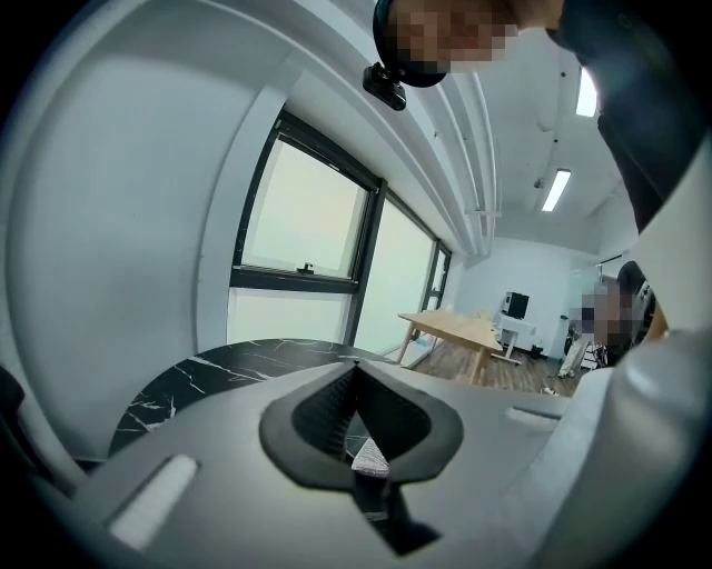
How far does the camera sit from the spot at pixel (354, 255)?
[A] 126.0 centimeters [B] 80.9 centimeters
A
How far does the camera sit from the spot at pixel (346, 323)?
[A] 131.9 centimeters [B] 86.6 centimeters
A
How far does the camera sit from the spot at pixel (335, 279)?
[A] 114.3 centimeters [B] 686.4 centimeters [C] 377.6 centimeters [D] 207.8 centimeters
A
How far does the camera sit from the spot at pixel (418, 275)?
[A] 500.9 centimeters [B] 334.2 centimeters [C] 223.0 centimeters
C
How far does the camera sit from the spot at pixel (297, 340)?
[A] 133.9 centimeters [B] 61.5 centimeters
B
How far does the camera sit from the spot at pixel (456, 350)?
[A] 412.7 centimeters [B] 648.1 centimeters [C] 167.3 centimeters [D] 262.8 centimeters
D
